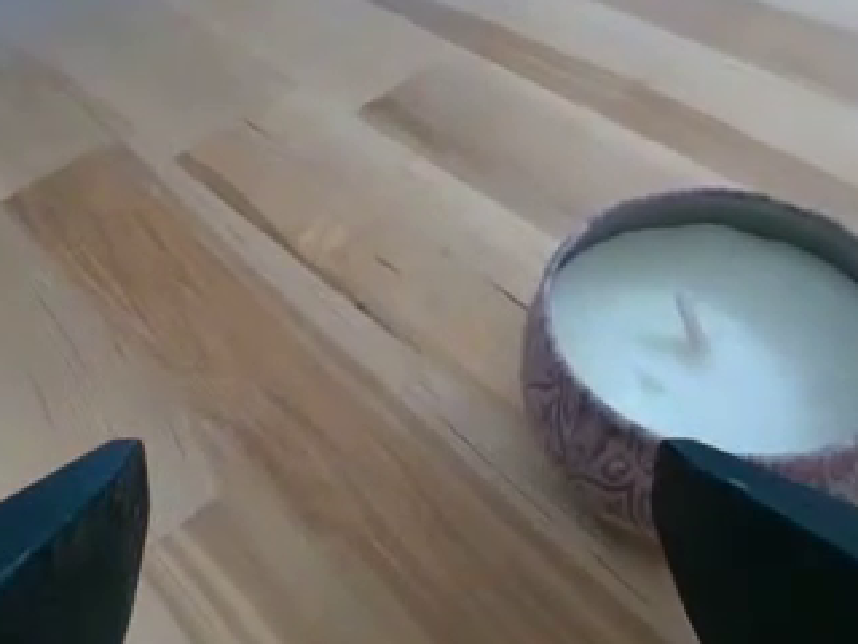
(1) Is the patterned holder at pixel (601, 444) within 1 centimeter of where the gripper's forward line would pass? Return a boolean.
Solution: False
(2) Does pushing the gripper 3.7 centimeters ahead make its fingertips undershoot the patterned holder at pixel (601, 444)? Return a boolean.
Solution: False
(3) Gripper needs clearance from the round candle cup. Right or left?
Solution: left
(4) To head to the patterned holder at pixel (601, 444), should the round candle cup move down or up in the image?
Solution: down
